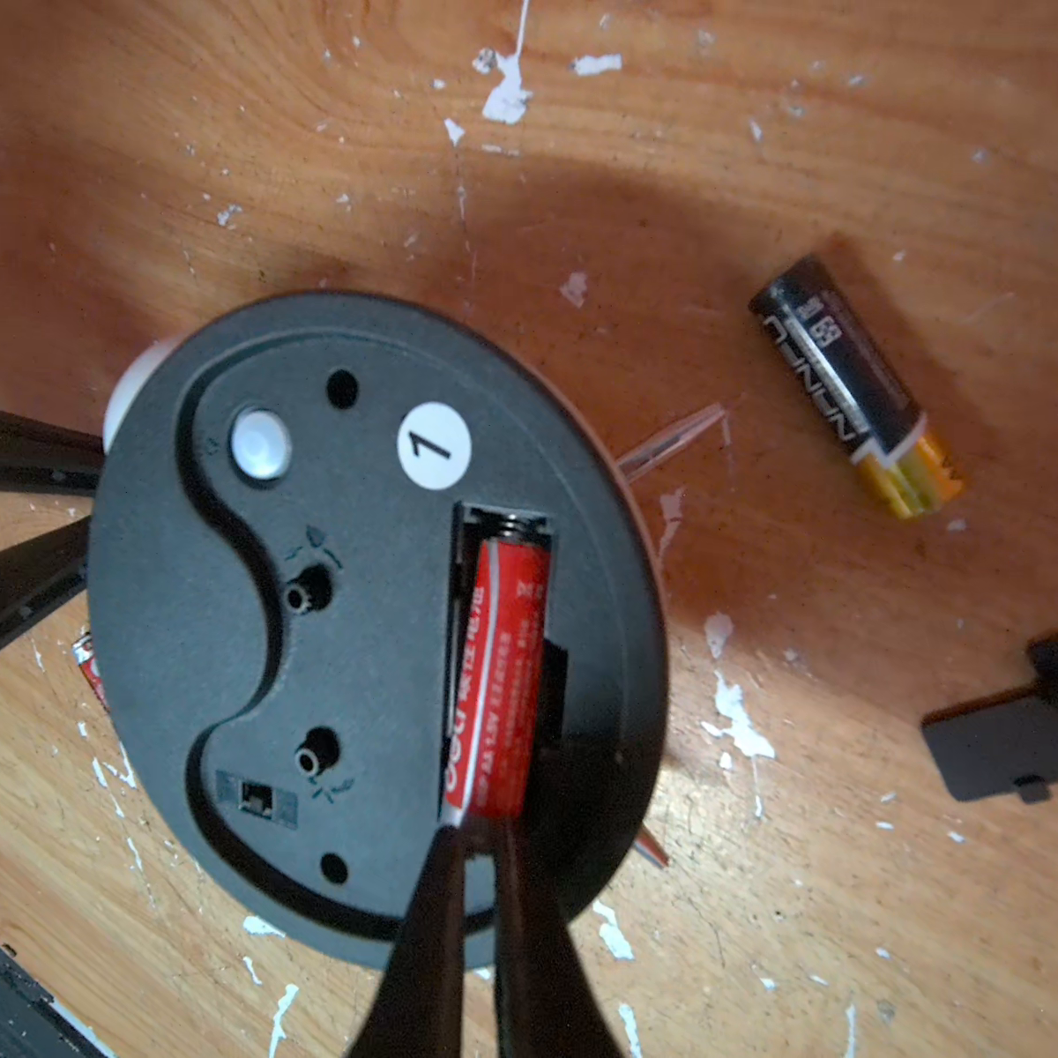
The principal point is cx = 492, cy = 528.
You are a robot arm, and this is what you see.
### In the camera's frame, with x right, y down, z forward, what is the (x, y, z) position of the red battery in millimeters?
(3, 22, 92)

